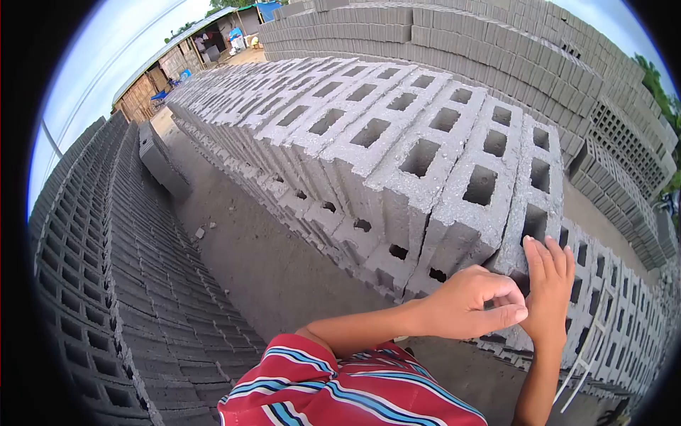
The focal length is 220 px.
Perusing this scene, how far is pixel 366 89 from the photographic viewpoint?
445 millimetres

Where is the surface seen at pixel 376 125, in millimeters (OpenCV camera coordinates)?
(22, -168, 375)

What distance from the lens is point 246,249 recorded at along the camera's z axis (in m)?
1.544

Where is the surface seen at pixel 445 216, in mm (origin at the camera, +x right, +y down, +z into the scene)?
(100, -1, 256)

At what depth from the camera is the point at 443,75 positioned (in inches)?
16.90

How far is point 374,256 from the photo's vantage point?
44.6 centimetres

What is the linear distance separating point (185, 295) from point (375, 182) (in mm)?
1233

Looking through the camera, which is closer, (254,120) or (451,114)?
(451,114)

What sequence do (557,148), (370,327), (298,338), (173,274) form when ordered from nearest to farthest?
(298,338) → (370,327) → (557,148) → (173,274)

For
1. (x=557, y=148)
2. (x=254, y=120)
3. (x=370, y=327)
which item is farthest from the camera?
(x=254, y=120)

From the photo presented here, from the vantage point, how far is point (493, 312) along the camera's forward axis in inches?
6.17

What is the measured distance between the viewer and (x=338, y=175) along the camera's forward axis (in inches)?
14.19

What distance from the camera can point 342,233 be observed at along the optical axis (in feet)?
1.589

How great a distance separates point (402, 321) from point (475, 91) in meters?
0.495

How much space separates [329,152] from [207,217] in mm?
2153

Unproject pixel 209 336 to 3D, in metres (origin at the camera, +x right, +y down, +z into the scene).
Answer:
(-0.733, 0.560, 0.718)

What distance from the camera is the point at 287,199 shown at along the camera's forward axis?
0.560 meters

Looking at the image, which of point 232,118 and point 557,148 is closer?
point 557,148

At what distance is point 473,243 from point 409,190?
0.373ft

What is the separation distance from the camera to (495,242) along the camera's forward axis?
22.8 cm

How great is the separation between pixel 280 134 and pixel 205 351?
873 millimetres

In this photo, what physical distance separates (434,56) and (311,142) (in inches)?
86.31

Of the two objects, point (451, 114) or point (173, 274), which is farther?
point (173, 274)
